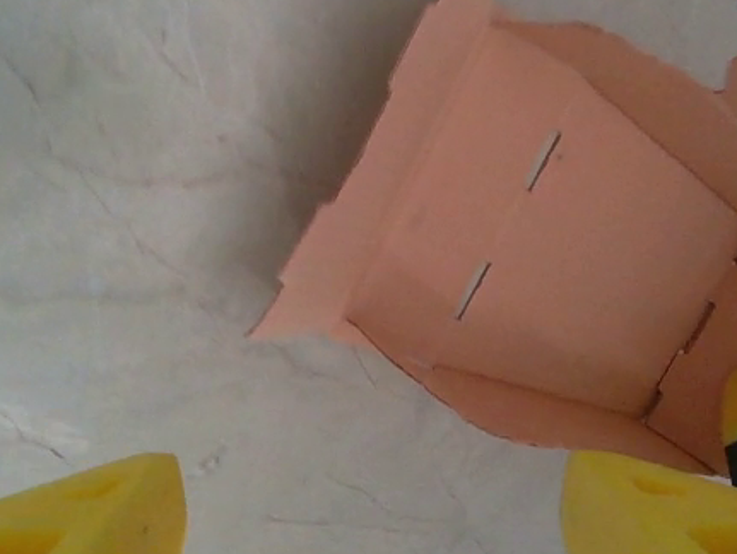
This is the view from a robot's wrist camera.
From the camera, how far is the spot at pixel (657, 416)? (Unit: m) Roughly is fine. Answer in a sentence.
It's 0.29 m away.

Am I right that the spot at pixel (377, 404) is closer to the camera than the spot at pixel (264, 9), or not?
No.

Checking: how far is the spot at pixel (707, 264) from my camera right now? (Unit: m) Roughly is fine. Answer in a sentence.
The camera is 0.27 m from the spot at pixel (707, 264).

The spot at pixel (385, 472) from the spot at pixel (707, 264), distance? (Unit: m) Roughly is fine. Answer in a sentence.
I'd say 0.16 m.

